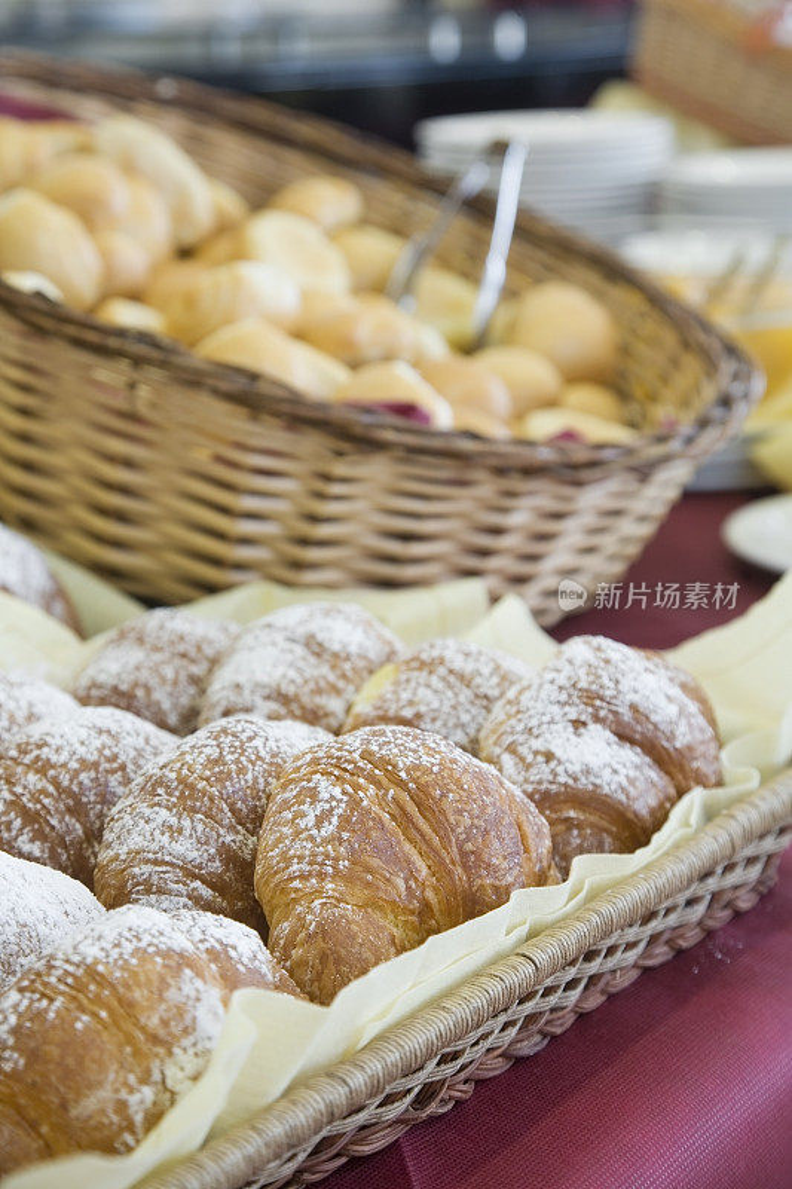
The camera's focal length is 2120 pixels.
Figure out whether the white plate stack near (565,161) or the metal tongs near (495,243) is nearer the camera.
metal tongs
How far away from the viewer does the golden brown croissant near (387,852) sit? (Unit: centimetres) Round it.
72
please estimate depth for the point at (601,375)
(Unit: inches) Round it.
51
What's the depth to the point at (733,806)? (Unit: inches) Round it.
33
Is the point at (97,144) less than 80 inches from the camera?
Yes.
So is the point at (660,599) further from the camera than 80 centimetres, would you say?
Yes.
